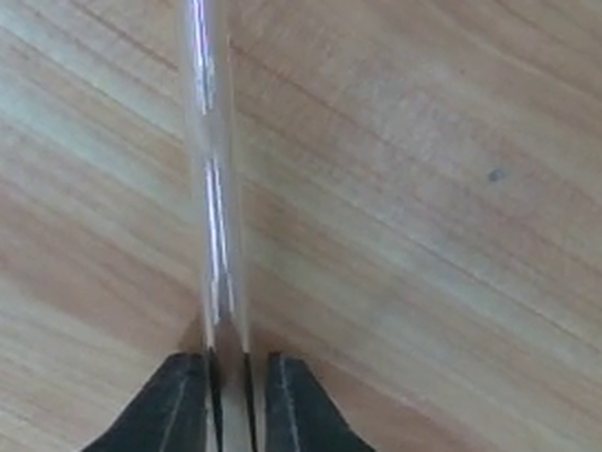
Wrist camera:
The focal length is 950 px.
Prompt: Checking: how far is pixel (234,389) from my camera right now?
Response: 15.1 centimeters

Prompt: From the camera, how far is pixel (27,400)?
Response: 14.9 centimeters

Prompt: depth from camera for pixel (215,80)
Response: 13.5 centimeters

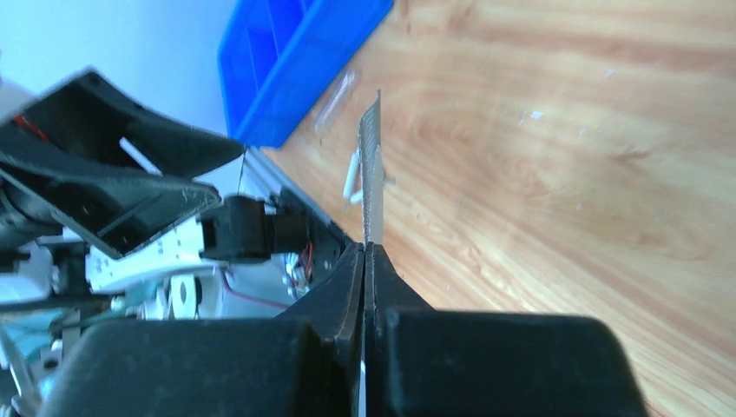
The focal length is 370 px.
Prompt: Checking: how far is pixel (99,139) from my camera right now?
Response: 26.5 centimeters

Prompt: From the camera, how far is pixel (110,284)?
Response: 51.1 centimeters

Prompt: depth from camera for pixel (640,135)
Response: 23.7 centimeters

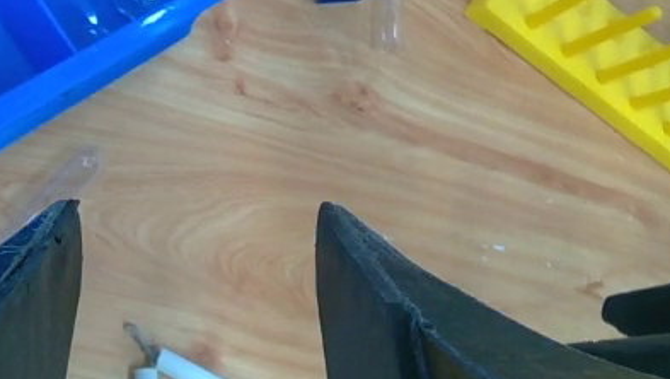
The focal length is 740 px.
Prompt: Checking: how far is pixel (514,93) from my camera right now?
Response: 49.9 centimeters

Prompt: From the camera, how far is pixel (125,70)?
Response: 35.8 centimeters

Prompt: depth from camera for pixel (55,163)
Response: 34.0 centimeters

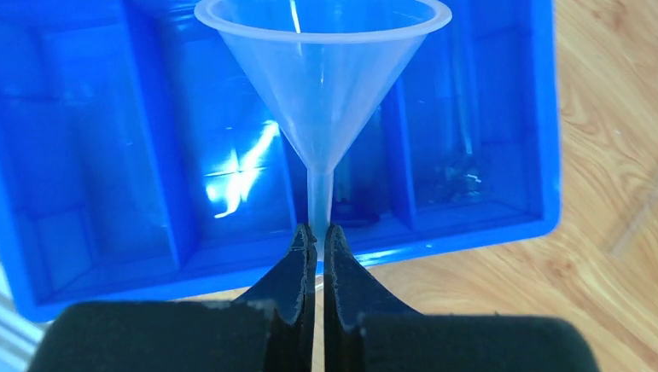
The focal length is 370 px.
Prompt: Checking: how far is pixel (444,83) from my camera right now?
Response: 30.5 centimeters

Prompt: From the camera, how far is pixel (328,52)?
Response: 8.7 centimeters

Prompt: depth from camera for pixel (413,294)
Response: 33.3 centimeters

